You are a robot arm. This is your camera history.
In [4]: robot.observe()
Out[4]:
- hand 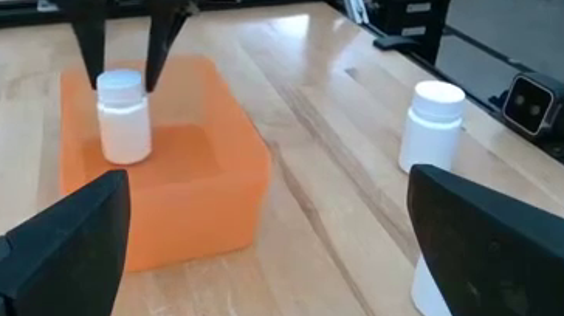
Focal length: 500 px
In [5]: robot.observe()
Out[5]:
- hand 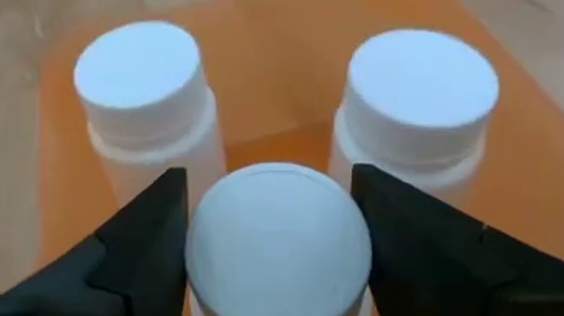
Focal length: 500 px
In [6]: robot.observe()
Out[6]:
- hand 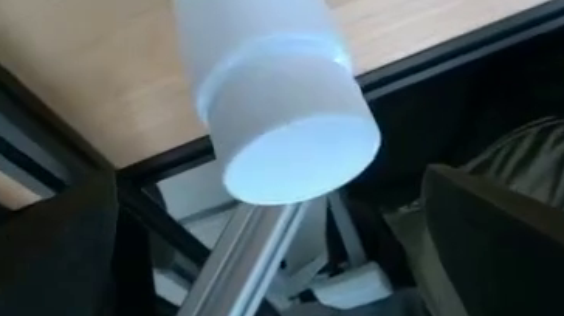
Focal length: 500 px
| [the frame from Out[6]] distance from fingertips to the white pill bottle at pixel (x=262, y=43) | 3.3 cm. |
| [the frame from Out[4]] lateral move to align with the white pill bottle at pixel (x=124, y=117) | Left: 8.4 cm. |
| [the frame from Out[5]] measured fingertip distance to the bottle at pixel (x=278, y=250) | 2.5 cm. |
